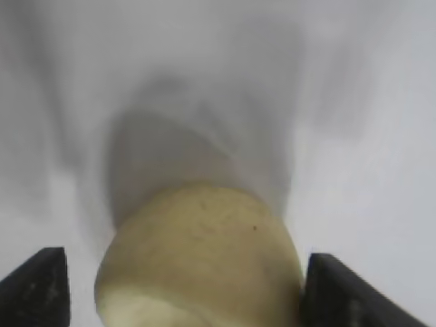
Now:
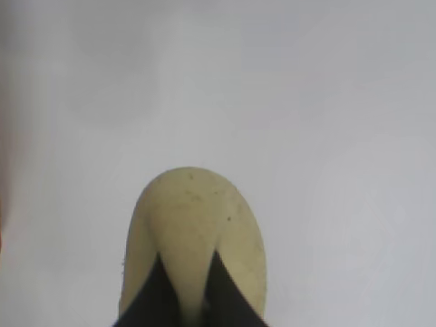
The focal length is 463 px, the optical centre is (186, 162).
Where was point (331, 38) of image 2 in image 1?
out of view
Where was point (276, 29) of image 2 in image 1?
out of view
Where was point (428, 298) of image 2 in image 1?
out of view
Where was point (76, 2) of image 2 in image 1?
out of view
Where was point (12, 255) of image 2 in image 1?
out of view
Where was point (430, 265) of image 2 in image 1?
out of view
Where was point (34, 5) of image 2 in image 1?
out of view
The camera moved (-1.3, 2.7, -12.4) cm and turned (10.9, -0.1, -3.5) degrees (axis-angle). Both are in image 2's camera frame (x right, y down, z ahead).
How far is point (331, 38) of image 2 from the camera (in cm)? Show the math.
Same point in image 1: out of view, so can't triangulate
Estimated depth ≈ 23.8 cm
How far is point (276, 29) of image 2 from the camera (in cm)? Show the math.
Same point in image 1: out of view, so can't triangulate
Estimated depth ≈ 23.8 cm
